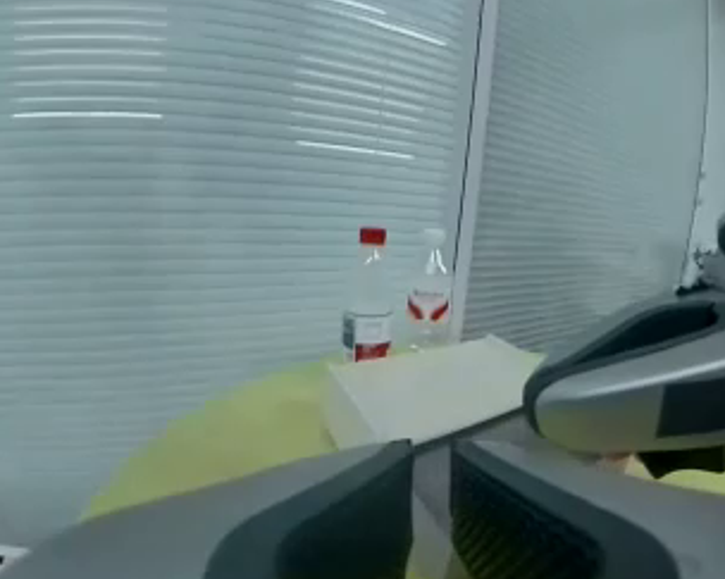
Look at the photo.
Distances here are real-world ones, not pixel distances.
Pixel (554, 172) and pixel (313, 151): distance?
21.3in
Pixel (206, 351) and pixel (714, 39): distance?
77.5in
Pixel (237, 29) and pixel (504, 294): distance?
28.3in
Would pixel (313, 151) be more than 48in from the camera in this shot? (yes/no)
no
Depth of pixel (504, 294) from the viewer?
30.2in
